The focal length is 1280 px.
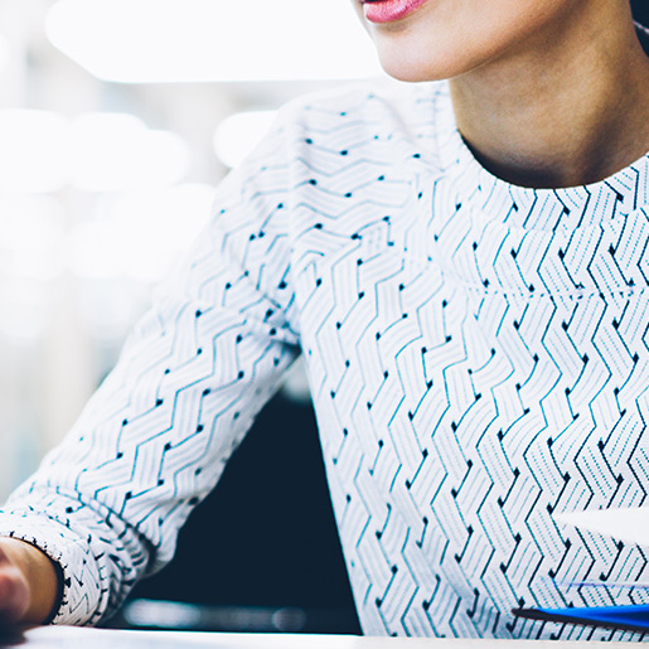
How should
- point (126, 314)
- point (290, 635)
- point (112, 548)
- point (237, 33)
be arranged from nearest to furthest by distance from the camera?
1. point (290, 635)
2. point (112, 548)
3. point (237, 33)
4. point (126, 314)

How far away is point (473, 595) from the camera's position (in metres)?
1.07

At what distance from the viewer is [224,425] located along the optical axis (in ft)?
3.86

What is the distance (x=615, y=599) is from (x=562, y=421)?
5.7 inches

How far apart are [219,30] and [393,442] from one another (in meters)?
7.93

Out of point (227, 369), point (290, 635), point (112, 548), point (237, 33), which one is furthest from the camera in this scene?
point (237, 33)

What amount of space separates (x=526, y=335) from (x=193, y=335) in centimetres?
31

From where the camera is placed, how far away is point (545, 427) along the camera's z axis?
104cm

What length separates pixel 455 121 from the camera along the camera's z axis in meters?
1.22

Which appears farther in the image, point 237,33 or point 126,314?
point 126,314

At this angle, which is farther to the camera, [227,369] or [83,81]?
[83,81]

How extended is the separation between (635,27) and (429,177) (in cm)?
26

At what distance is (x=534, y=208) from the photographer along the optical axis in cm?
111

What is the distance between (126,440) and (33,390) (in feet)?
25.5

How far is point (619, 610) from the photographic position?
692 mm

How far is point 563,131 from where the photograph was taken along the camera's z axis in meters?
1.18

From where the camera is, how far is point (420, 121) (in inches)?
50.7

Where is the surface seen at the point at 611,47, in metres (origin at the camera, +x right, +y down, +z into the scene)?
(0.26, -0.25, 1.19)

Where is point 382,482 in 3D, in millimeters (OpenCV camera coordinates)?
(49, 135, 1109)

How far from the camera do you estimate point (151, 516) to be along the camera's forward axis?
108cm

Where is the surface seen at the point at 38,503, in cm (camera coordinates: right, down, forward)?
(-22, 14, 100)

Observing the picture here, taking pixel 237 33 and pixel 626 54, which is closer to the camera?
pixel 626 54

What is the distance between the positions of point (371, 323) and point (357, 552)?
0.68ft
